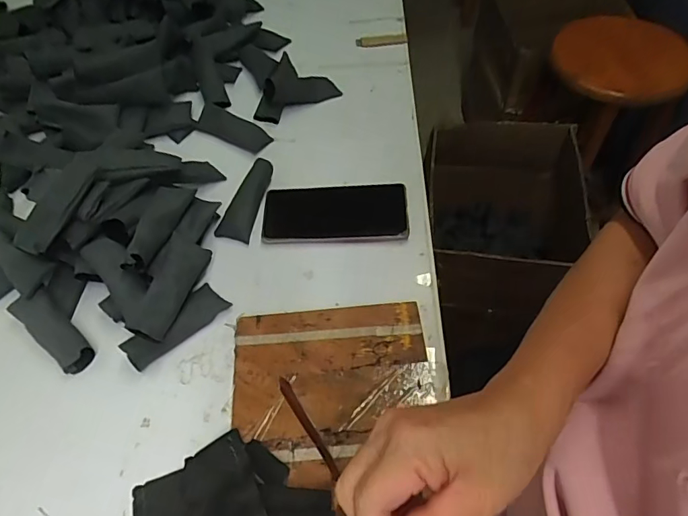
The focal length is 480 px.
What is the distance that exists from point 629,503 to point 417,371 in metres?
0.183

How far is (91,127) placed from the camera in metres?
0.584

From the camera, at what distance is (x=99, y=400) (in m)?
0.432

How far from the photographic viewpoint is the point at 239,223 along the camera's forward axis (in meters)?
0.537

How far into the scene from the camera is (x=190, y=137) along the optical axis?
0.629m

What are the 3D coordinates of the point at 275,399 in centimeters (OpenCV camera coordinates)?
(-6.0, 12.5, 41.3)

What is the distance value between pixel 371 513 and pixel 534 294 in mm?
799

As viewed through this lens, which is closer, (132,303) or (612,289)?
(612,289)

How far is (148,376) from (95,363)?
57 millimetres

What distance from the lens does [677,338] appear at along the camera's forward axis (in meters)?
0.260

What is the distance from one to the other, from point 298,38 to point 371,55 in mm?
460

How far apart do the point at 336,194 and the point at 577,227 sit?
855mm

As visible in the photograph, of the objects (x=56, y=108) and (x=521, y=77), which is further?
(x=521, y=77)

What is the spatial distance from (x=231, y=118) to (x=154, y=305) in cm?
29.0

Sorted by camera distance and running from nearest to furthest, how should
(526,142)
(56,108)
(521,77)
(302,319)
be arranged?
1. (302,319)
2. (56,108)
3. (526,142)
4. (521,77)

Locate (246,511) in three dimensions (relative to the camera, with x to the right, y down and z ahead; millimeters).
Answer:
(-72, 188, 344)

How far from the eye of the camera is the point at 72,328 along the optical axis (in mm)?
460

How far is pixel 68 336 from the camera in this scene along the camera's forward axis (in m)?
0.453

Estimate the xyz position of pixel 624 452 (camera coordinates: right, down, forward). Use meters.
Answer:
(0.167, 0.116, 0.285)

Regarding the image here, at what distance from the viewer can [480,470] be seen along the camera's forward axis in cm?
22.2

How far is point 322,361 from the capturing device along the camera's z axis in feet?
1.421

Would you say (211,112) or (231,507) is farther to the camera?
(211,112)

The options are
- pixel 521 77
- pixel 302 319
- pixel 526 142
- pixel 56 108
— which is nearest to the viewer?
pixel 302 319
